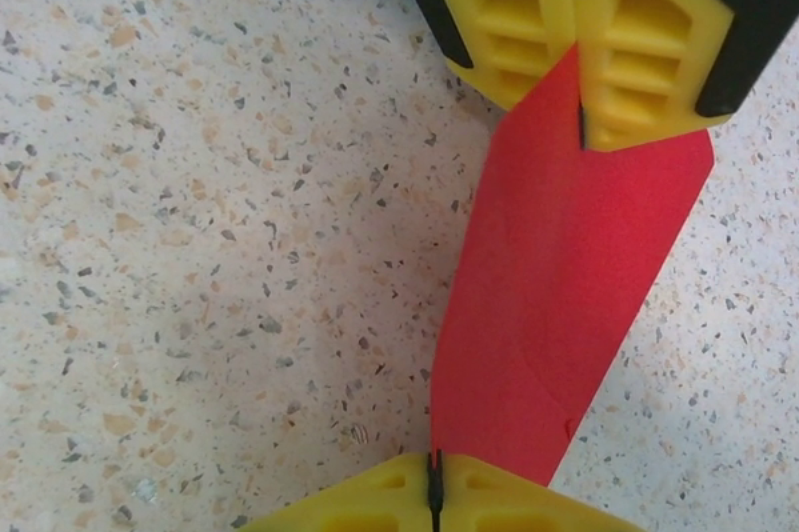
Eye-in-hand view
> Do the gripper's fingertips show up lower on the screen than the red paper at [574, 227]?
Yes
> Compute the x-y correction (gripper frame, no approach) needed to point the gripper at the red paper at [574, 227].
Right: 3.4 centimeters; up: 2.9 centimeters
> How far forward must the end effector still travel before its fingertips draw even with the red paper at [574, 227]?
Around 5.5 centimeters
